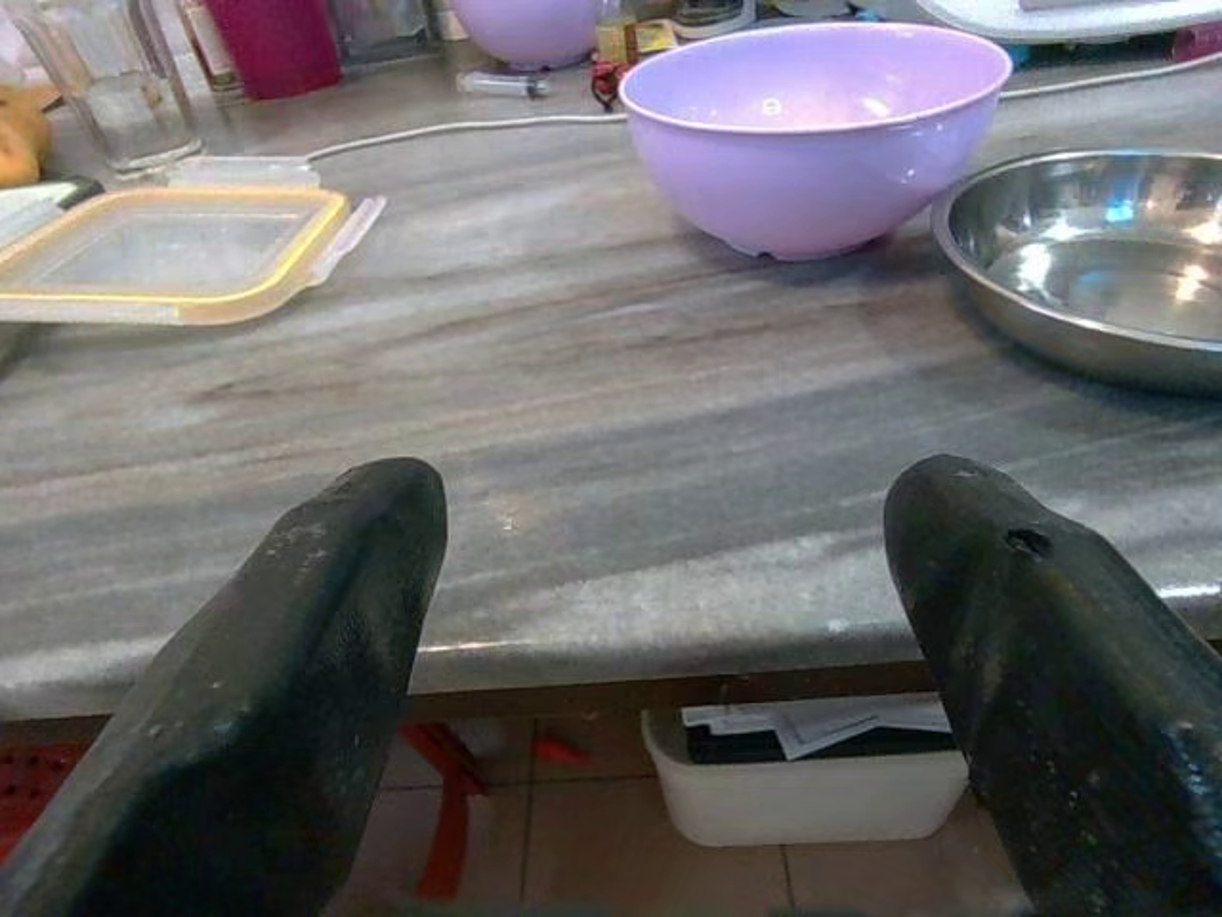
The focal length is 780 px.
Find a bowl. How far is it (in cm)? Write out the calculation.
Location: (770, 151)
Endpoints: (646, 164), (992, 114)
Apparent size = sqrt((992 - 646)^2 + (164 - 114)^2) = 350 px
True size: about 11.6 cm
Depth = focal length * true size / apparent size = 780 * 11.6 / 350 = 25.9 cm
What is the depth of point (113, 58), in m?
0.444
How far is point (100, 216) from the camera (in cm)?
36.2
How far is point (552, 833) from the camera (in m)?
0.842
